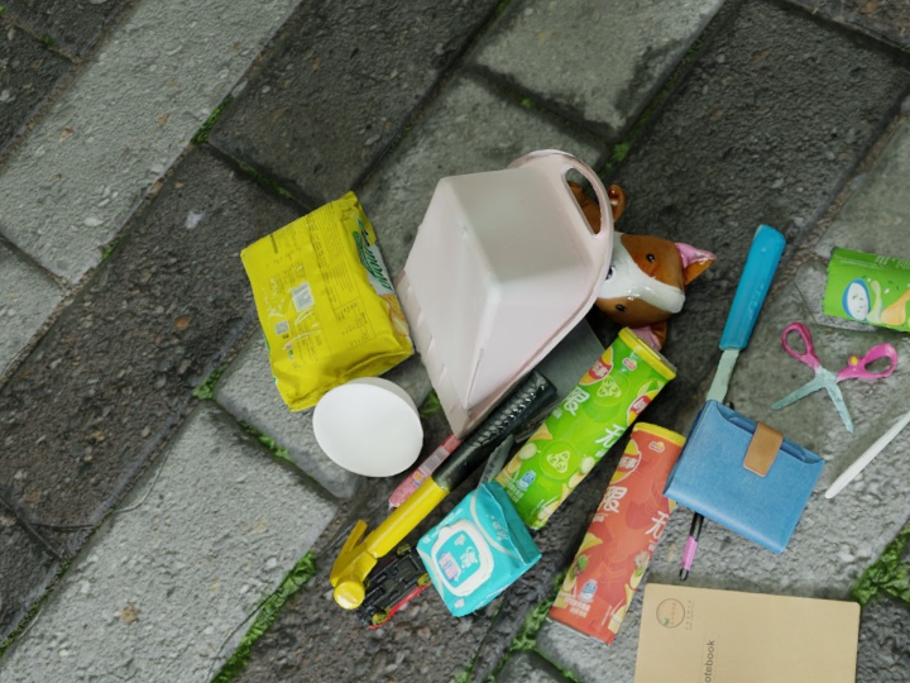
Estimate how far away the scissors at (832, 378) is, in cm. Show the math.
Edges: (780, 340), (895, 369)
Physical span across the line of sight ≈ 11.9 cm
Apparent span = √((895 − 780)² + (369 − 340)²) = 119 px
Focal length ≈ 1160 px
Distance from the camera = focal length × physical span / apparent span = 1160 × 11.9 / 119 = 116.0 cm
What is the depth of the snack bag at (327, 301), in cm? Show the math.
Edges: (295, 219), (352, 380)
Physical span across the line of sight ≈ 19.1 cm
Apparent span = √((352 − 295)² + (380 − 219)²) = 171 px
Distance from the camera = focal length × physical span / apparent span = 1160 × 19.1 / 171 = 129.6 cm
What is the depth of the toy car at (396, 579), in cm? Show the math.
Edges: (356, 613), (421, 559)
Physical span across the line of sight ≈ 8.8 cm
Apparent span = √((421 − 356)² + (613 − 559)²) = 85 px
Distance from the camera = focal length × physical span / apparent span = 1160 × 8.8 / 85 = 120.1 cm
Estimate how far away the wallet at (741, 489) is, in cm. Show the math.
Edges: (684, 445), (805, 508)
Physical span across the line of sight ≈ 13.1 cm
Apparent span = √((805 − 684)² + (508 − 445)²) = 136 px
Distance from the camera = focal length × physical span / apparent span = 1160 × 13.1 / 136 = 111.7 cm
